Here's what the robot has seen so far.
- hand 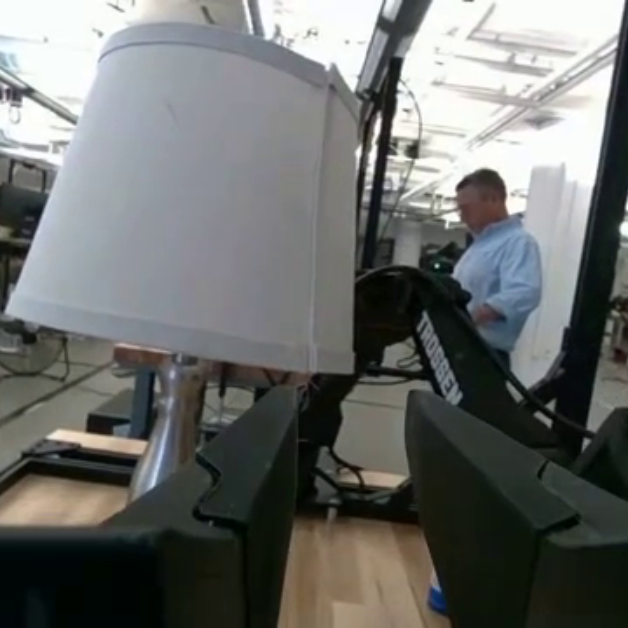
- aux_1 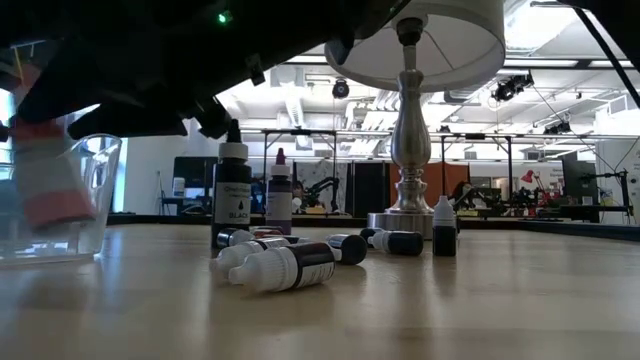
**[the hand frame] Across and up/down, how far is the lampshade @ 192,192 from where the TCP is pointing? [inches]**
It needs 3.2 inches left and 0.5 inches up.

